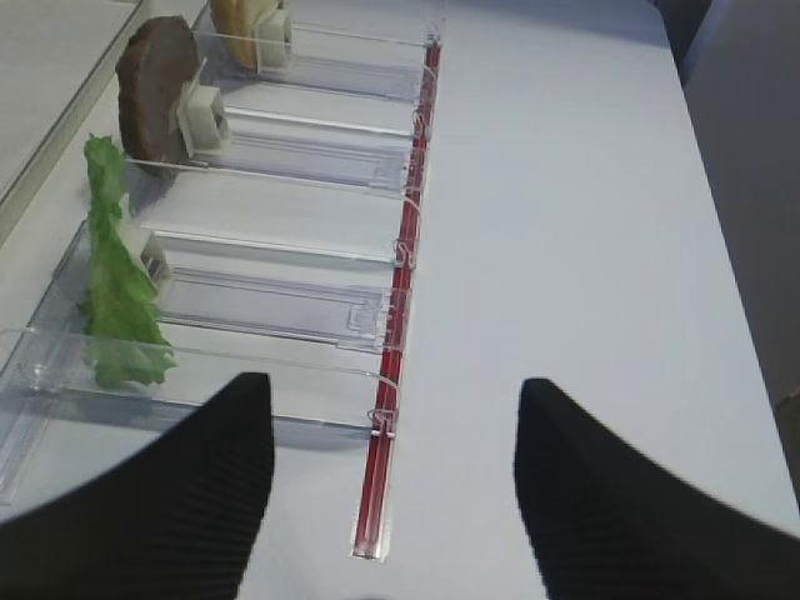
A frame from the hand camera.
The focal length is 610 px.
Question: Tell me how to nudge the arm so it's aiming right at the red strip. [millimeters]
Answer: left 10 and down 116

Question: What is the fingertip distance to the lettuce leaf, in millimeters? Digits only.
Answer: 183

